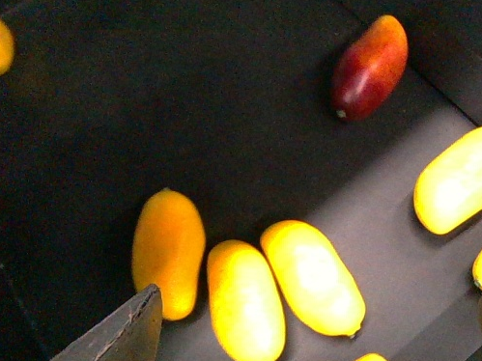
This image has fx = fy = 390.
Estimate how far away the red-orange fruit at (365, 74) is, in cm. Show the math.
Real size ~ 10.3 cm
Edges: (334, 106), (406, 34)
Size in the image = sqrt((406 - 334)**2 + (106 - 34)**2) = 102 px
Distance from the camera = focal length * real size / size in the image = 390 * 10.3 / 102 = 39.4 cm
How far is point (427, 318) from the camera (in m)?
0.330
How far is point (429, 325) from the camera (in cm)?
32.8
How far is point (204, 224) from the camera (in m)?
0.385
